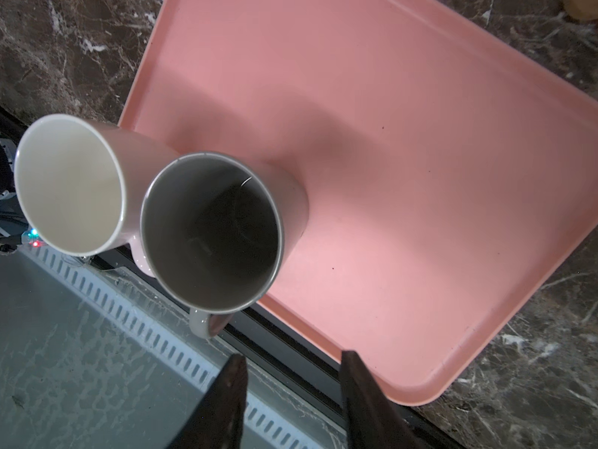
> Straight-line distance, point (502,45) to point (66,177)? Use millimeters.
approx 322 millimeters
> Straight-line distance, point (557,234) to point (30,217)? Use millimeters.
approx 380 millimeters
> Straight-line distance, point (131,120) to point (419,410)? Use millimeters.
approx 387 millimeters
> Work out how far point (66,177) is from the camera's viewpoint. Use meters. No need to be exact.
Depth: 0.18 meters.
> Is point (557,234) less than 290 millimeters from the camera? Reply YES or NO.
YES
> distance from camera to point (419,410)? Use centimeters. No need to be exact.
25 centimeters or so.
